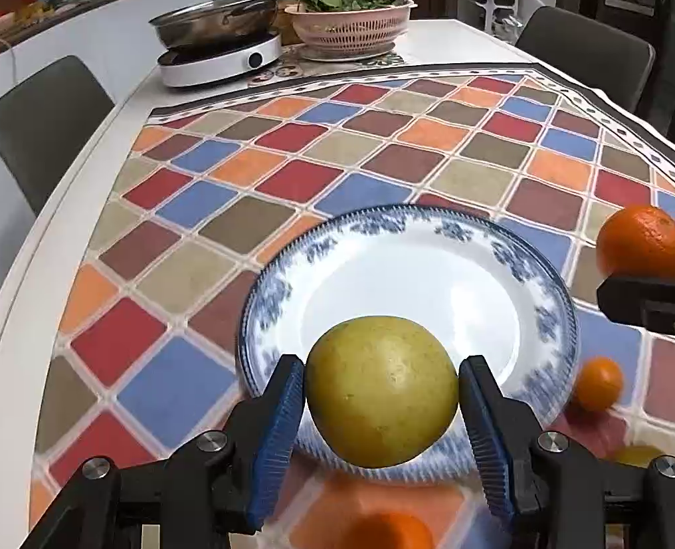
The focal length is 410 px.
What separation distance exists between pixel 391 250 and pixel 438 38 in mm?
757

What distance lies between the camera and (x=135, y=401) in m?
0.24

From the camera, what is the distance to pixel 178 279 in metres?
0.32

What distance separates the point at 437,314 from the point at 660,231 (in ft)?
0.55

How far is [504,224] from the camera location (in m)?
0.33

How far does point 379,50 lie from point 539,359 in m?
0.66

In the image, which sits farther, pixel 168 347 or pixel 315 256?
pixel 315 256

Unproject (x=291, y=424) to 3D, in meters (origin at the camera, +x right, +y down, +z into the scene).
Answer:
(-0.012, 0.039, 0.100)

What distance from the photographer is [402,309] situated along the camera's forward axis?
0.27m

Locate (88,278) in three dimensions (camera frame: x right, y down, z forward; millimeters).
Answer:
(-235, 5, 333)

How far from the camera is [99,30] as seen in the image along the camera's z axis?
1394mm

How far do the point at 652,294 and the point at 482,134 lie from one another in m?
0.39

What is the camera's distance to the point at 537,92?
552 mm

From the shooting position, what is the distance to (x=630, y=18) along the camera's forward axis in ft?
4.51

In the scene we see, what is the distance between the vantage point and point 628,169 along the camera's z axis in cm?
38.2

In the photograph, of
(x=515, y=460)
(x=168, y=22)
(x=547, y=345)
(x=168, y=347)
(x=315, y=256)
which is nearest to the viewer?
(x=515, y=460)

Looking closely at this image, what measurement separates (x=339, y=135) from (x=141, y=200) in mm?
244

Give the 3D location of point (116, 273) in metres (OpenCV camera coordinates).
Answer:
(-0.202, 0.001, 0.334)

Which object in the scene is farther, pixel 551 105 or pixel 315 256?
pixel 551 105

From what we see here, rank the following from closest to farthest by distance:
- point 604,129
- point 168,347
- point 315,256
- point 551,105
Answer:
point 168,347 < point 315,256 < point 604,129 < point 551,105

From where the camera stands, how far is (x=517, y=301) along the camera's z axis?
26.1 centimetres

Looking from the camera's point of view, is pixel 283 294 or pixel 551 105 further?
pixel 551 105

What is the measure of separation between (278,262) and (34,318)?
0.25 meters
